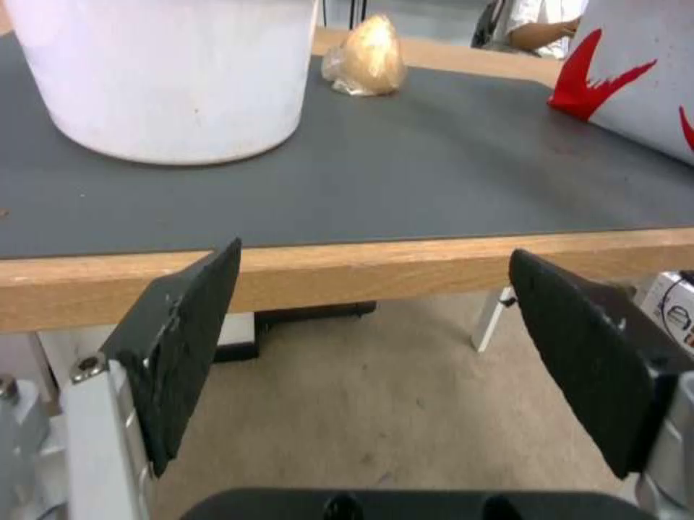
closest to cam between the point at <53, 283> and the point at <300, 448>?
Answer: The point at <53, 283>.
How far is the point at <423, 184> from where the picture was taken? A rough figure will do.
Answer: About 273 millimetres from the camera.
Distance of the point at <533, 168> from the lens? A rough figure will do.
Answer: I'd estimate 333 millimetres.
